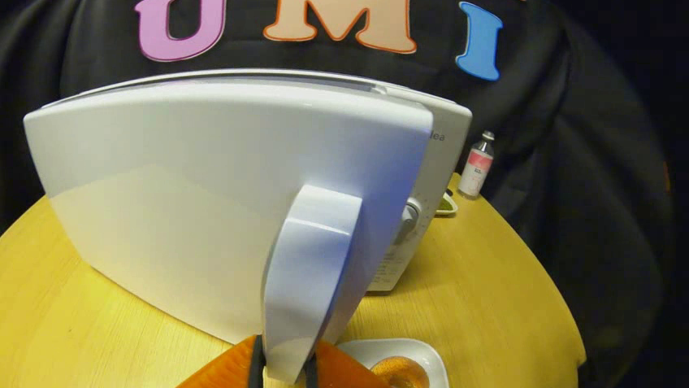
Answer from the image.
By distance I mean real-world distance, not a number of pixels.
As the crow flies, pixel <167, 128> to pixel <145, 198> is 5 cm.
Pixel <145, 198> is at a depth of 10 cm.
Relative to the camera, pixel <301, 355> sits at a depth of 9 cm.
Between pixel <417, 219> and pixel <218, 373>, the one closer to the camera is pixel <218, 373>.
